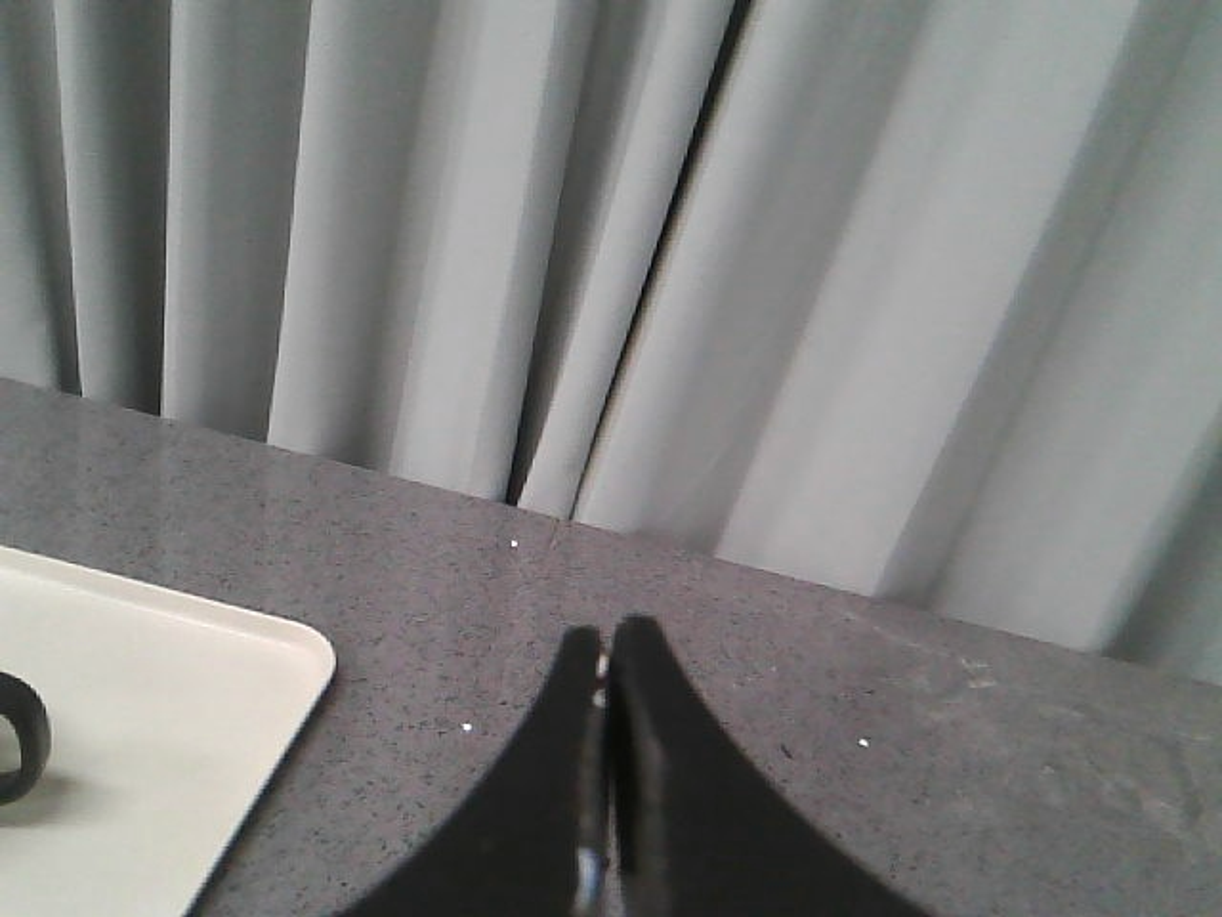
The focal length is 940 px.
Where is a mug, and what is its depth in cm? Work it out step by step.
Pixel: (27, 707)
Edge pixels: (25, 682), (25, 793)
Size in pixels = 793 - 682 = 111 px
Physical size ≈ 4.5 cm
Depth = focal length · physical size / size in pixels = 940 · 4.5 / 111 = 38.1 cm
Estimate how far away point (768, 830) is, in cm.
7.0
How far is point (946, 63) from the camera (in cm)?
58.5
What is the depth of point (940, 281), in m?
0.618
